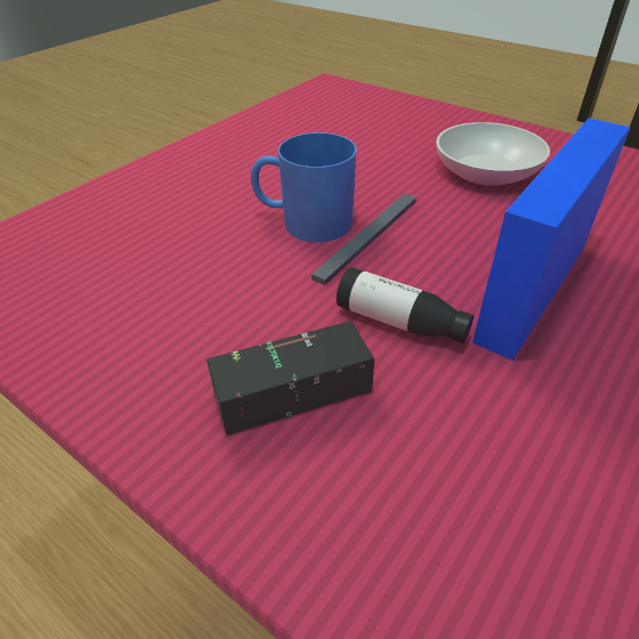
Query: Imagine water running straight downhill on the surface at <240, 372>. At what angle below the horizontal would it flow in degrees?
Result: 0
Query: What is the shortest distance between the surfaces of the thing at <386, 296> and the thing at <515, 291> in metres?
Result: 0.006
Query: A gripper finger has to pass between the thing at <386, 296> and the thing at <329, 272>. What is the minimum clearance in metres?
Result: 0.034
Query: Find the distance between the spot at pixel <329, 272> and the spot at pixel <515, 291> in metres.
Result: 0.215
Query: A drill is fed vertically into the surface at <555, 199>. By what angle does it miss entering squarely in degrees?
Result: 0
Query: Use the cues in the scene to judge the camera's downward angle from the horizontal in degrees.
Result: 43
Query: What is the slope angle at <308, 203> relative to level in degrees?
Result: 89
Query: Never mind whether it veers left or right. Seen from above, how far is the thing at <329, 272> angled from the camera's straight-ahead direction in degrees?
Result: 36
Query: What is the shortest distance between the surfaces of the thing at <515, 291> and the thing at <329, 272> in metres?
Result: 0.173
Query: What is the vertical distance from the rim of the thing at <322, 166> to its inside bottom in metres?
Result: 0.100
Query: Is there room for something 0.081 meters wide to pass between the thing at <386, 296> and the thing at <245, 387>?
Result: nope
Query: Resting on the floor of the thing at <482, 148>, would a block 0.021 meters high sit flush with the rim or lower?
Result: yep
